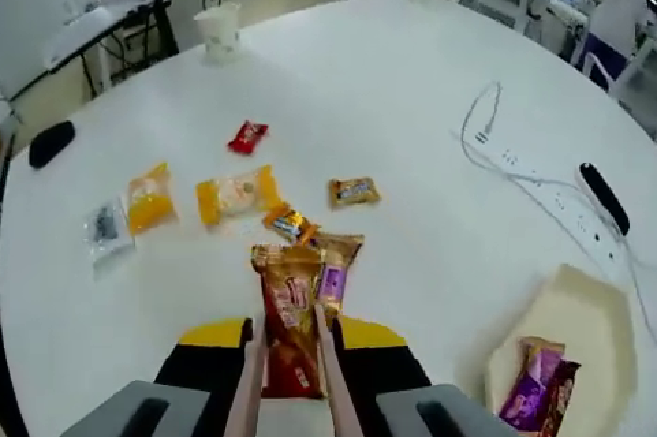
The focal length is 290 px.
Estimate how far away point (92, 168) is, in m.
0.31
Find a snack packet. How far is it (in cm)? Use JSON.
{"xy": [250, 193], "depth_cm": 24.8}
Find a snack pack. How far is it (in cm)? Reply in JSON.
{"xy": [149, 204], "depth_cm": 24.3}
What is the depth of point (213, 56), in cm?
42.8
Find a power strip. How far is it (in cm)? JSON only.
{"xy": [501, 159], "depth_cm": 26.9}
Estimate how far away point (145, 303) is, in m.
0.20
